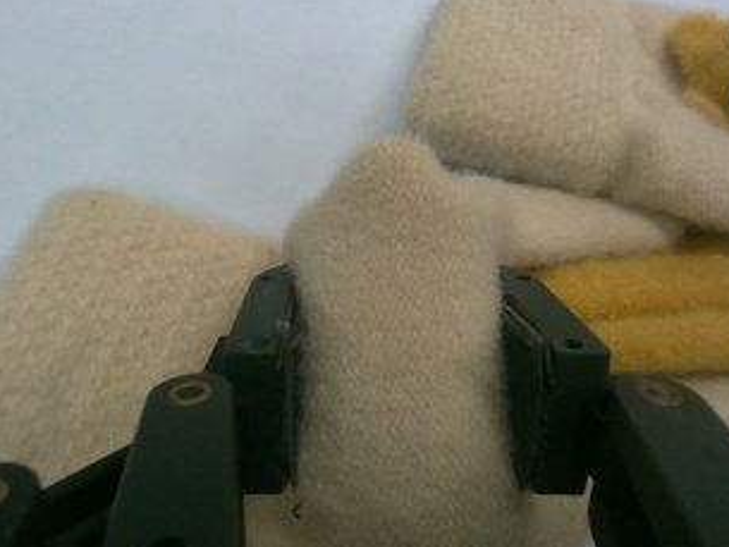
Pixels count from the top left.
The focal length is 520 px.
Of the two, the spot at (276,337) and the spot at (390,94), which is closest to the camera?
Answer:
spot at (276,337)
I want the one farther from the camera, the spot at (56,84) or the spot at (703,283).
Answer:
spot at (56,84)
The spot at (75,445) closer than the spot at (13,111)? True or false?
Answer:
true
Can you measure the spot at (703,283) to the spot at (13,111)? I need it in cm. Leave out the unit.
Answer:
18.0
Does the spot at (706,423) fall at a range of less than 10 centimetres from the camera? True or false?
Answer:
true
